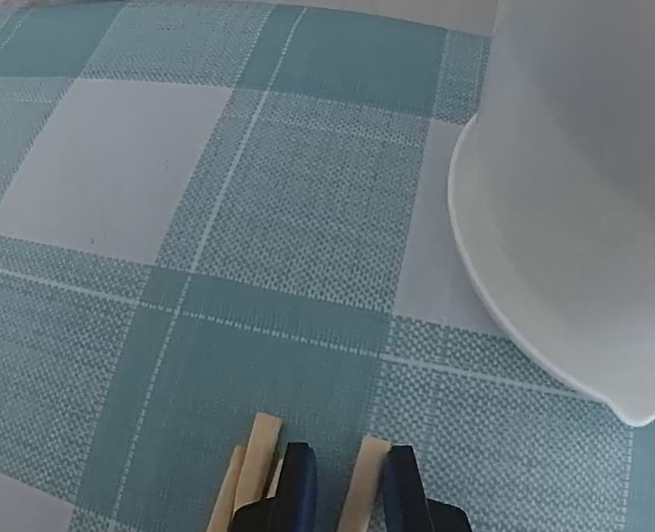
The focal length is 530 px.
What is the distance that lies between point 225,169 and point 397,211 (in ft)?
0.175

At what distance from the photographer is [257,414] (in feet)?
0.397

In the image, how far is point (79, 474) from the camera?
4.55 inches

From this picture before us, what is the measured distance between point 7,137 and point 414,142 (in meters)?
0.148

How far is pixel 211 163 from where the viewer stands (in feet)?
0.518

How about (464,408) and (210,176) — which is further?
(210,176)

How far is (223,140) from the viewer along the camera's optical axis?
16.2 centimetres

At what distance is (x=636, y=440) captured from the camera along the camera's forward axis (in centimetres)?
11.5

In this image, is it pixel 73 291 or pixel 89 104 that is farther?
pixel 89 104

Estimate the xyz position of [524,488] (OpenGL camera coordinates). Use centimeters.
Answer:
(4.8, -5.3, -11.2)

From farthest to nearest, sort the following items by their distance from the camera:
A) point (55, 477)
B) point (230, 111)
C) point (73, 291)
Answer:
1. point (230, 111)
2. point (73, 291)
3. point (55, 477)

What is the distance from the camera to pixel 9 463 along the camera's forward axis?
11.6cm

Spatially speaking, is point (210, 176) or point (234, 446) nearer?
point (234, 446)

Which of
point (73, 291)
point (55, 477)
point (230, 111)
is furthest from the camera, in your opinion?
point (230, 111)

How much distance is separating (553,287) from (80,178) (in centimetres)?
14.4

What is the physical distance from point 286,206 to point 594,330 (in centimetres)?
8.9

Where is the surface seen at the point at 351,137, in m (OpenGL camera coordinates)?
(0.007, 0.040, -0.161)

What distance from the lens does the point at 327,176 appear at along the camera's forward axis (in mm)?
154

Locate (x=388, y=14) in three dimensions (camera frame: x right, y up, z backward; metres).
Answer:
(0.100, 0.437, -0.829)

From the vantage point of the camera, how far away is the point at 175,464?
117 mm

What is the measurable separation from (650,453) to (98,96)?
0.212m

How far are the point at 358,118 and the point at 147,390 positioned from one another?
0.104 m

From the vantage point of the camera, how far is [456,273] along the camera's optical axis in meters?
0.139
